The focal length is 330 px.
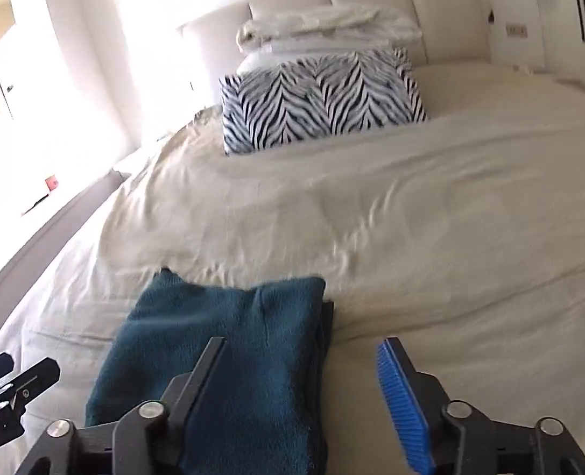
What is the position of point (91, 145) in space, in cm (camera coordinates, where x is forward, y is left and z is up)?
(208.1, 148.3, 70.6)

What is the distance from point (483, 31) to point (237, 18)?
5.214 feet

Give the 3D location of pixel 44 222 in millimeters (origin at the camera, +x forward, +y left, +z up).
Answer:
(1561, 1458, 117)

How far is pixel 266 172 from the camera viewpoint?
2.699ft

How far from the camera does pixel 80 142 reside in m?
2.069

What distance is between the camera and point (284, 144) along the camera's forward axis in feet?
3.231

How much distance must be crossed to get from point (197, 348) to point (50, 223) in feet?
5.989

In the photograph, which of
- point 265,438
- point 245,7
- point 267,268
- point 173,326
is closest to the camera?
point 265,438

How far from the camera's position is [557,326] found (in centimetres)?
27.3

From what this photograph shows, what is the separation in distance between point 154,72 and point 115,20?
585mm

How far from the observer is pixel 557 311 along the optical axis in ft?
0.944

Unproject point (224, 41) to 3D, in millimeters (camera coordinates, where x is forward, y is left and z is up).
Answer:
(1873, 452, 1287)

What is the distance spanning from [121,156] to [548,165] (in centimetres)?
269.4

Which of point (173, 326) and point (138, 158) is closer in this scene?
point (173, 326)

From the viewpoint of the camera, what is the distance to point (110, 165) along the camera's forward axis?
7.359ft

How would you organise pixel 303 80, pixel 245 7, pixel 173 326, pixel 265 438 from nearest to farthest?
1. pixel 265 438
2. pixel 173 326
3. pixel 303 80
4. pixel 245 7

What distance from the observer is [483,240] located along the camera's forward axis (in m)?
0.423

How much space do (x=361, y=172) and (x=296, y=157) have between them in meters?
0.238

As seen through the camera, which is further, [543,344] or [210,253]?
[210,253]

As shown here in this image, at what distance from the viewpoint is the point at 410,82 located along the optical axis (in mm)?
931

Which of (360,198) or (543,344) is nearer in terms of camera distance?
(543,344)

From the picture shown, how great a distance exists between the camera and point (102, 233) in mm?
818

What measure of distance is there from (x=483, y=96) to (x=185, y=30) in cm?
187.7
